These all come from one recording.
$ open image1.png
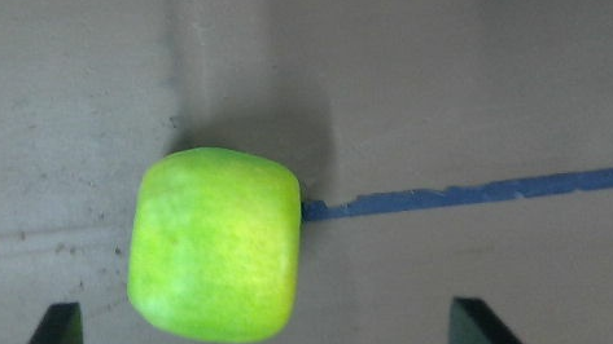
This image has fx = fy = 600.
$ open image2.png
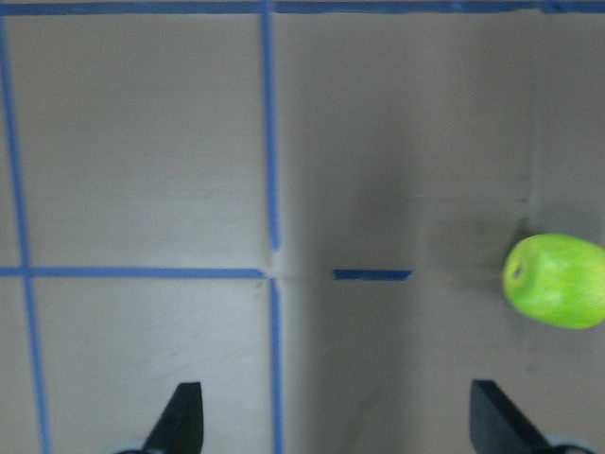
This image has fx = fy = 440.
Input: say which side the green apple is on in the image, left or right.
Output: right
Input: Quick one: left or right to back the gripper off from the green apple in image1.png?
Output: right
